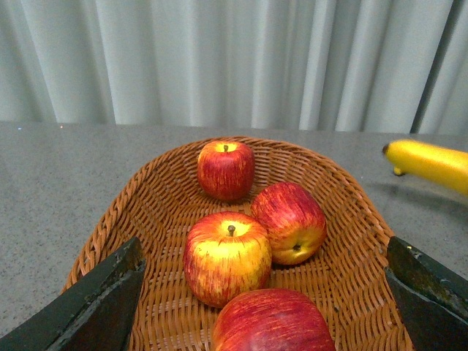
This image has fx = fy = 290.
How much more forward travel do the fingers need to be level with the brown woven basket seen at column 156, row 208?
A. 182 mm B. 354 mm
A.
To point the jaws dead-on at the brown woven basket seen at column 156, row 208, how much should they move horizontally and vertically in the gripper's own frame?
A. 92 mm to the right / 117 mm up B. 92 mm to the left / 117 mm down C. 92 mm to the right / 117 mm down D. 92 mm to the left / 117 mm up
B.
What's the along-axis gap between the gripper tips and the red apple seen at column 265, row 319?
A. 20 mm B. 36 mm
A.
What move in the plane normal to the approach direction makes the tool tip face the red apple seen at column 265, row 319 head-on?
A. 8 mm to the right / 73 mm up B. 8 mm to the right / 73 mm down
B.
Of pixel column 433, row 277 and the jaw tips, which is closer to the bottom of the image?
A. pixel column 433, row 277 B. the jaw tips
A.
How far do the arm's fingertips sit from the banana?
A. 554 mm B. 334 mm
B.
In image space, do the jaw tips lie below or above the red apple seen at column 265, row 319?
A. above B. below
A.
